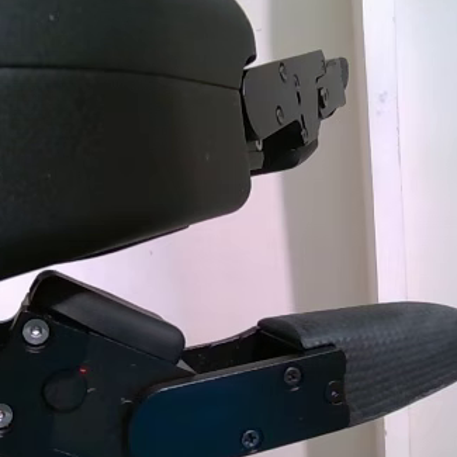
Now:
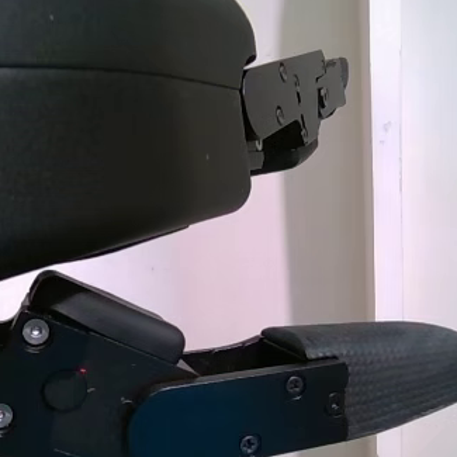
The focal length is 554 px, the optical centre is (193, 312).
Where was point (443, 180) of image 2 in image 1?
[442, 151]
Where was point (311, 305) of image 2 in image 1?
[312, 284]
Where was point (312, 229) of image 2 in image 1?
[311, 207]
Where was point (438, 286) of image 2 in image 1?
[440, 258]
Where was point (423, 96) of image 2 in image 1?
[419, 65]
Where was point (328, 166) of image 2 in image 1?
[324, 141]
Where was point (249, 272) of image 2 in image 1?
[249, 252]
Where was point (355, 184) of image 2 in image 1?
[352, 159]
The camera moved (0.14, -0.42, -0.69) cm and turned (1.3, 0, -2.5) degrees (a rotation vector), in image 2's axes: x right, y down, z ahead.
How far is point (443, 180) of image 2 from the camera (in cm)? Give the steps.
Same point in image 1: (442, 151)
Lens distortion: small
Without the rotation = (442, 151) rotated by (-1.3, 0, 2.5) degrees = (447, 175)
Parallax in y = 175 - 180 = -5 px, too small to triangulate
Depth by eye ≈ 56.3 cm
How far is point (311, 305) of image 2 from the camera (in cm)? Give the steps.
Same point in image 1: (312, 284)
Lens distortion: small
Without the rotation = (312, 284) rotated by (-1.3, 0, 2.5) degrees = (313, 302)
Parallax in y = 302 - 305 = -3 px, too small to triangulate
Depth by eye ≈ 61.1 cm
